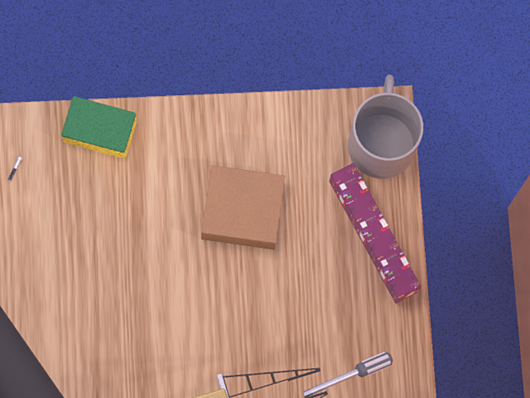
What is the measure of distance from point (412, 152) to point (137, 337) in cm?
43.5

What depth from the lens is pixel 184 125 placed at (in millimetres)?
2456

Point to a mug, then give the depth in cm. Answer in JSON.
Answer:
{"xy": [385, 133], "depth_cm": 245.7}

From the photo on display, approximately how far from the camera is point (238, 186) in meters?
2.395

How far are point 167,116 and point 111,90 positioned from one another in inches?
33.70

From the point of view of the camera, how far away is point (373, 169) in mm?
2410

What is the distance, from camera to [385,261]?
2.377 meters

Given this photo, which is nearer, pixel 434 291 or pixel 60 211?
pixel 60 211

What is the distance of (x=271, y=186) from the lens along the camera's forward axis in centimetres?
239.6

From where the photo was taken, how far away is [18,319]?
238.6 cm

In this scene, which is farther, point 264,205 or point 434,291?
point 434,291

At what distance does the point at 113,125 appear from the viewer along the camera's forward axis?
241.7cm

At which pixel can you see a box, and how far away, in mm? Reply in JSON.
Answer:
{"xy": [243, 207], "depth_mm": 2388}

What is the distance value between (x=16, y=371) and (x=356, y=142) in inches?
21.80

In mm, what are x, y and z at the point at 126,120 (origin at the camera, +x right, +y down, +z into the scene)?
(-185, -104, 2419)

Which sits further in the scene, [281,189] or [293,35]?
[293,35]

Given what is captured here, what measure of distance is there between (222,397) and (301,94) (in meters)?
0.483

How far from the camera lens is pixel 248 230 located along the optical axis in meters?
2.381

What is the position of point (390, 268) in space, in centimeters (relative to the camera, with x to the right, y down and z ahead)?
(16.4, 9.0, 237.5)
